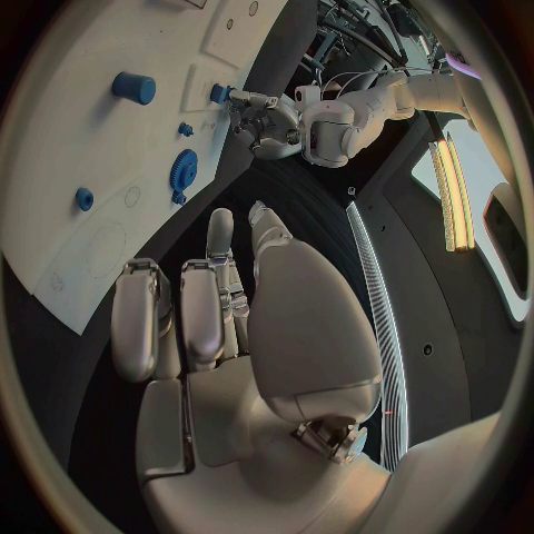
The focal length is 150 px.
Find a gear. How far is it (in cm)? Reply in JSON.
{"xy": [184, 169], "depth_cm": 20.3}
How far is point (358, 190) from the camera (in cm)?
251.8
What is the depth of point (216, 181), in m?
0.43
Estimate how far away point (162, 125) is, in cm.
12.6
